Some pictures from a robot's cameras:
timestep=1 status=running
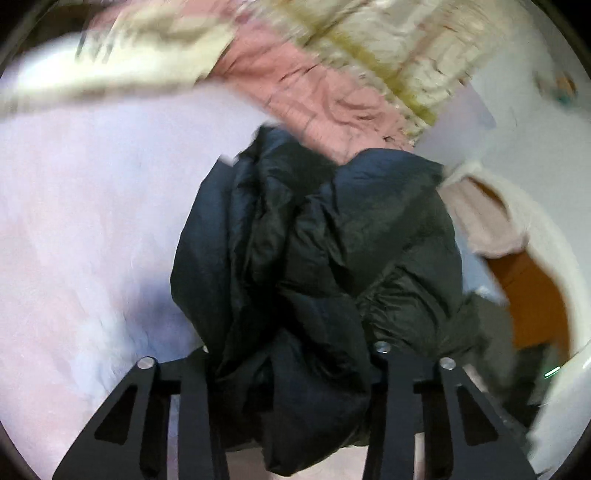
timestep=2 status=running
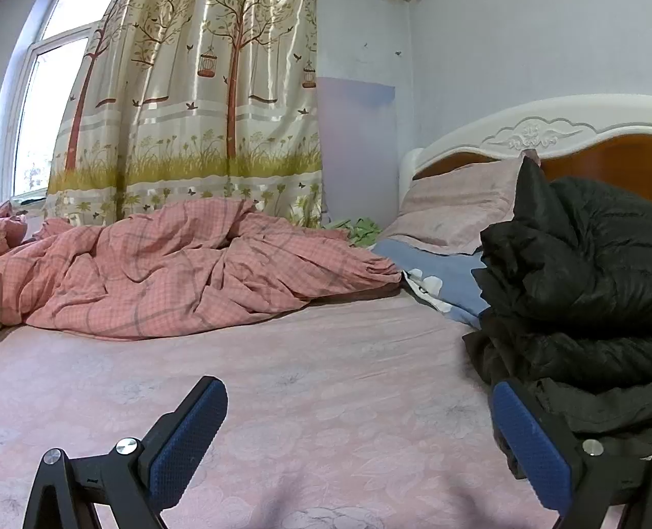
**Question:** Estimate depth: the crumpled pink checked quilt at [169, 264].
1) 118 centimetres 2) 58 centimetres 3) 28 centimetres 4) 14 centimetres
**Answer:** 2

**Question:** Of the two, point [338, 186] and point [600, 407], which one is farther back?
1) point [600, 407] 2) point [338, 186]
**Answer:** 2

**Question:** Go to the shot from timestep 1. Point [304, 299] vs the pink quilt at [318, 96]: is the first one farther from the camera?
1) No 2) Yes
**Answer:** 1

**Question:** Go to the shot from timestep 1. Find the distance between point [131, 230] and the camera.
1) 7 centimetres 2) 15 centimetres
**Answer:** 2

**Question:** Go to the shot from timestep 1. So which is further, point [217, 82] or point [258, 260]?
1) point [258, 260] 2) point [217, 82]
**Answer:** 2

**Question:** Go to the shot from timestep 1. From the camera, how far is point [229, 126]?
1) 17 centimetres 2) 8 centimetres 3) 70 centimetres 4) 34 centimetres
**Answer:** 4

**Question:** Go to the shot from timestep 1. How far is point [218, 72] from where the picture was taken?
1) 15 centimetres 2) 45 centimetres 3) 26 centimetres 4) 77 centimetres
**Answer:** 2

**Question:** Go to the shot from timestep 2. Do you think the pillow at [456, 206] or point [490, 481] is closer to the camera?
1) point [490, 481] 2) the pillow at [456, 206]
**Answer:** 1

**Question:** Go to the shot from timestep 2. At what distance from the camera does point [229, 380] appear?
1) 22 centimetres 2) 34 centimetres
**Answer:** 2

